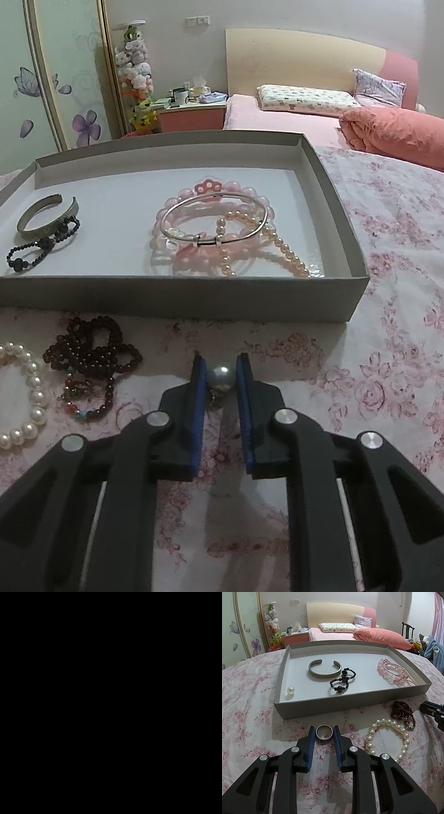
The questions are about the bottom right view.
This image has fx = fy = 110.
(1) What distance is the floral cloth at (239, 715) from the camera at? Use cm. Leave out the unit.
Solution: 12.8
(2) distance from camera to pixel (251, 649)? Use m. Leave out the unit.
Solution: 1.003
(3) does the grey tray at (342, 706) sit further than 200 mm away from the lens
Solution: No
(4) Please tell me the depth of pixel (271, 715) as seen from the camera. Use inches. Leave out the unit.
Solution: 5.3
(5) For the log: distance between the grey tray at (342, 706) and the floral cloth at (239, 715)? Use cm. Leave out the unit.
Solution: 17.4
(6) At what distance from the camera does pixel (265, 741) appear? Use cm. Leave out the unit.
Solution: 10.9
